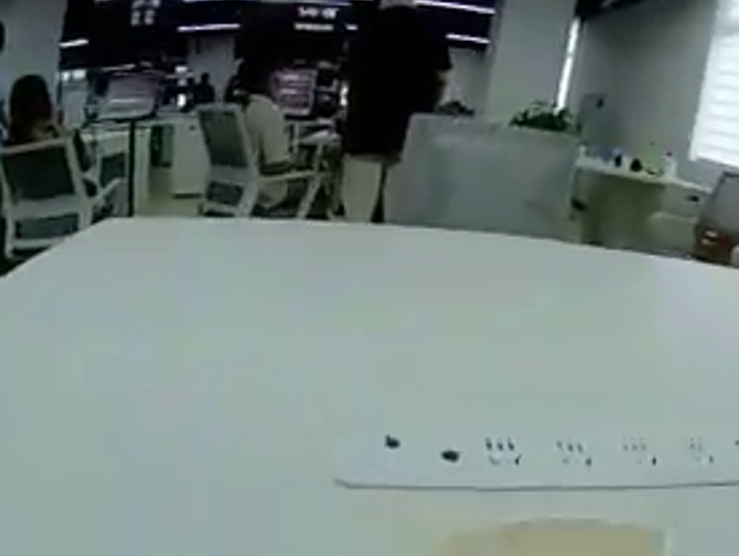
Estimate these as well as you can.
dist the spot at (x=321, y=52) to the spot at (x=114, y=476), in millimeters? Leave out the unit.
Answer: 3132
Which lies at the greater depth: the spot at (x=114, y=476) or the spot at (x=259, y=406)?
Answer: spot at (x=259, y=406)
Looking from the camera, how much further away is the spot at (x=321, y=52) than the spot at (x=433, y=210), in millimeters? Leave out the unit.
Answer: 1629
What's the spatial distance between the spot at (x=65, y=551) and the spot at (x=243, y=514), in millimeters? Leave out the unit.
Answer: 90
